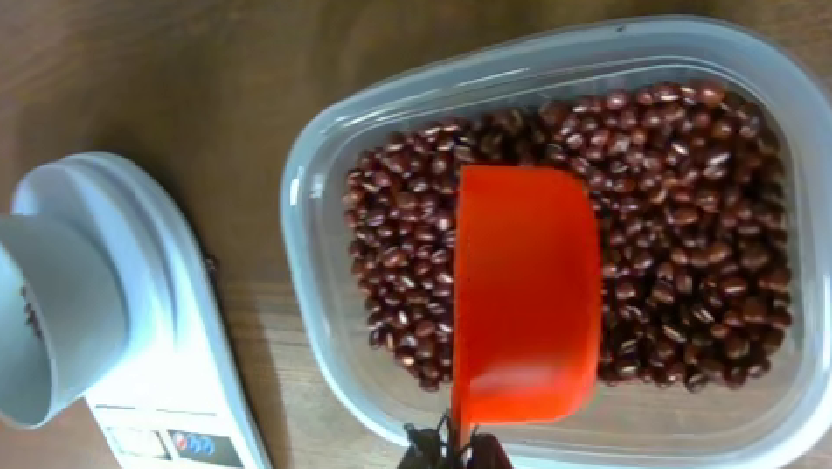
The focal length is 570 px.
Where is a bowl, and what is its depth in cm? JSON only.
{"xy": [651, 436], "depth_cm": 15.8}
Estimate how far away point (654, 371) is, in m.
0.17
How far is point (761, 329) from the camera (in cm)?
15.4
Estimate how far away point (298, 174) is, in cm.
18.2
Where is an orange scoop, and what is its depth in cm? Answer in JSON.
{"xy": [526, 245], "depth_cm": 10.4}
